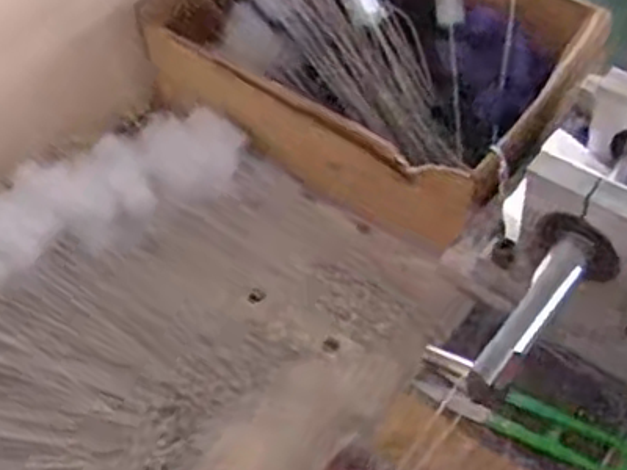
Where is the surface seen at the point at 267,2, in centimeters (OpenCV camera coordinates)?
(-3.3, -16.8, 63.9)

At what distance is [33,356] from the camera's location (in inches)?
20.55

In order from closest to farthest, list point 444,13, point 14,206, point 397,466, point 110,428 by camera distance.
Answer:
point 397,466
point 110,428
point 14,206
point 444,13

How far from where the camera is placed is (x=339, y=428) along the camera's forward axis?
54.8 cm

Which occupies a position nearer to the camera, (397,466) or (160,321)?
(397,466)

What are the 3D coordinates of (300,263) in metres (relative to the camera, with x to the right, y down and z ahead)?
(-0.008, 0.017, 0.586)

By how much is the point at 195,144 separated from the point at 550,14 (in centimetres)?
26.2

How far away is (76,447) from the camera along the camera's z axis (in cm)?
49.9

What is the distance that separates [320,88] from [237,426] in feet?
0.775

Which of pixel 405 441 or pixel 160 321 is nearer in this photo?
pixel 405 441

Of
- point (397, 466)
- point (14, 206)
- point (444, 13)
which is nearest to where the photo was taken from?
point (397, 466)

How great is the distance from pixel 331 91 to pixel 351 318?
16.1 cm

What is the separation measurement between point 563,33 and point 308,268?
24.3 centimetres

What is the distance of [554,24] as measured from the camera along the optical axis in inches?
24.47

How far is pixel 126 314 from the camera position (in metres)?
0.558

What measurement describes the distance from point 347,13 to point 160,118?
0.499 feet

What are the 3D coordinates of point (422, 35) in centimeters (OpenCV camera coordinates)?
(7.7, -14.2, 63.3)

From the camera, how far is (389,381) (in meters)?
0.558

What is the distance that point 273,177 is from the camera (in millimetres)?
616

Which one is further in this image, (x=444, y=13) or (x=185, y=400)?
(x=444, y=13)

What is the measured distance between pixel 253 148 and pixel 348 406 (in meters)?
0.194

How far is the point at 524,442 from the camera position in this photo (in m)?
0.467

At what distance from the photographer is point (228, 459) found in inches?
20.40
